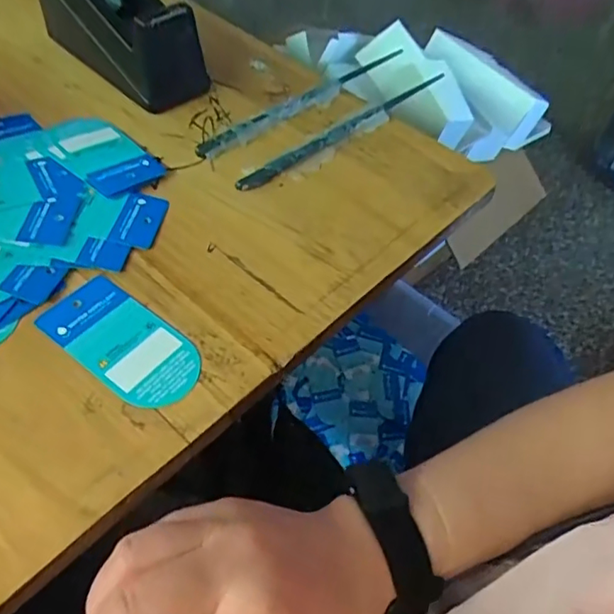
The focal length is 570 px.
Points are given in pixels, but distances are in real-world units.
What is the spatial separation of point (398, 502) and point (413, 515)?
0.011 m

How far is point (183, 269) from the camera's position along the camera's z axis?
1.129ft

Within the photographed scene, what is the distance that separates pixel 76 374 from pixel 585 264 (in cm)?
140.1

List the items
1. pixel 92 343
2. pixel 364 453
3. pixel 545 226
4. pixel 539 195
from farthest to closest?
1. pixel 545 226
2. pixel 539 195
3. pixel 364 453
4. pixel 92 343

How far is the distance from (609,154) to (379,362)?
3.767ft

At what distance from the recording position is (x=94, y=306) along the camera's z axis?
0.322 meters

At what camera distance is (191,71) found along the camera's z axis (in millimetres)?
450

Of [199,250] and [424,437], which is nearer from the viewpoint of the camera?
[199,250]

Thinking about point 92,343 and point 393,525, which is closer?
point 393,525

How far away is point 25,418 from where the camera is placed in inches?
10.99

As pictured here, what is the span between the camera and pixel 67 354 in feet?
0.990

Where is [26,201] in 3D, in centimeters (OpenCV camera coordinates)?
(-17.6, -6.7, 35.7)

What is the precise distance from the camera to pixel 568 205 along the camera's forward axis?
1.576 metres

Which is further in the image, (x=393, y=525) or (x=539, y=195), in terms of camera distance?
(x=539, y=195)

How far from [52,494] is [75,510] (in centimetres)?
1.4

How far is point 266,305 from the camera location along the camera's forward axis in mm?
333

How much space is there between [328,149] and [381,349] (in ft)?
2.026

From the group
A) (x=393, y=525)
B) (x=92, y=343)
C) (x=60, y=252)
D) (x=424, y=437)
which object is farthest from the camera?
(x=424, y=437)

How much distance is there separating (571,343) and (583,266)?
263mm

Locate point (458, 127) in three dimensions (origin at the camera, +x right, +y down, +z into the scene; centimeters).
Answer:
(25.4, -30.1, 95.3)

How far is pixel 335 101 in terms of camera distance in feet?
1.553

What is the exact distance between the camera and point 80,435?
0.905 ft

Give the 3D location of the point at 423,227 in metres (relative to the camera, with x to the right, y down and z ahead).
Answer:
(0.079, -0.054, 0.383)
